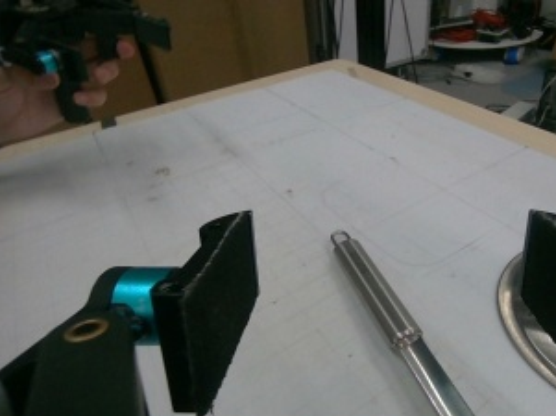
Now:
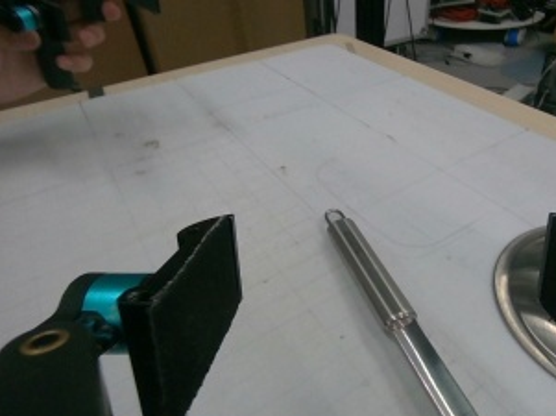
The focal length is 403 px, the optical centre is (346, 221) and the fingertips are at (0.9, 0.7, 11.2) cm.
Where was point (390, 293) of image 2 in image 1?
[396, 311]
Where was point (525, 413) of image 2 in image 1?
out of view
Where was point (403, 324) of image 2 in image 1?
[409, 341]
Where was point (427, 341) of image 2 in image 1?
[433, 358]
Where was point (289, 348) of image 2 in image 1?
[299, 367]
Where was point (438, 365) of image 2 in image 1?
[445, 381]
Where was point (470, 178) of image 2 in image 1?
[471, 197]
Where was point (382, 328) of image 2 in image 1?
[388, 346]
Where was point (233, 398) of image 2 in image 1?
out of view
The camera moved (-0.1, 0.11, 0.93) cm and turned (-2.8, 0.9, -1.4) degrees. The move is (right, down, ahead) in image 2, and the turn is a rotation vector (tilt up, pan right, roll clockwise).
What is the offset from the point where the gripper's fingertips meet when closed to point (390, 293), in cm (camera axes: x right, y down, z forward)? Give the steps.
In image 1: (396, 311)
Lens distortion: small
With the camera's turn undone = (396, 311) rotated by (2.8, -0.9, 1.4) degrees = (387, 291)
Disparity in x = 387 − 390 = -3 px, too small to triangulate
Estimated depth ≈ 24.0 cm
Right of the camera = (x − centre x) × depth / focal length = (390 − 346) × 24.0 / 403 = 2.6 cm
Down from the camera = (y − centre y) × depth / focal length = (293 − 221) × 24.0 / 403 = 4.3 cm
From the fingertips = (right, down, depth) − fingertips = (2.6, 4.3, 24.0) − (0.9, 0.7, 11.2) = (1.7, 3.6, 12.8) cm
If I closed now, would that point be between the fingertips? no
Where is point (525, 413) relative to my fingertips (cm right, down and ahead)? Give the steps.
In image 1: out of view, so can't triangulate
Estimated depth ≈ 20.0 cm
Right of the camera = (x − centre x) × depth / focal length = (525 − 346) × 20.0 / 403 = 8.9 cm
Down from the camera = (y − centre y) × depth / focal length = (413 − 221) × 20.0 / 403 = 9.5 cm
From the fingertips = (right, down, depth) − fingertips = (8.9, 9.5, 20.0) − (0.9, 0.7, 11.2) = (8.0, 8.8, 8.8) cm
If I closed now, would that point be between the fingertips? no
